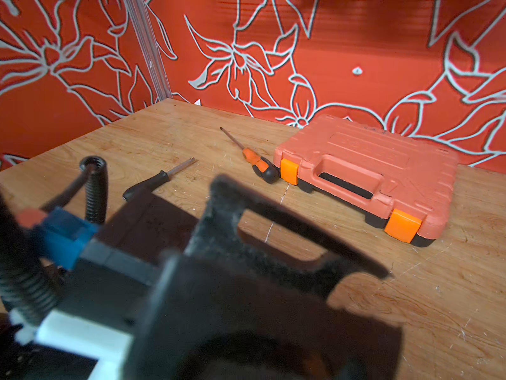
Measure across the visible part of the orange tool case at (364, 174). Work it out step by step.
Physical size ~ 26.3 cm
Opposite edges: (279, 145), (449, 203)
Size in pixels = sqrt((449 - 279)**2 + (203 - 145)**2) = 180 px
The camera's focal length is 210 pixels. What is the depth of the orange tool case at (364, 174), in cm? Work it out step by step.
Distance from the camera = focal length * physical size / size in pixels = 210 * 26.3 / 180 = 30.7 cm
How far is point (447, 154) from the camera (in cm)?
35.9
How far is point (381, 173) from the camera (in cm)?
32.1
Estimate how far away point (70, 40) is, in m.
0.512
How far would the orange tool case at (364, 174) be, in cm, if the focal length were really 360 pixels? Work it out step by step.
Distance from the camera = focal length * physical size / size in pixels = 360 * 26.3 / 180 = 52.6 cm
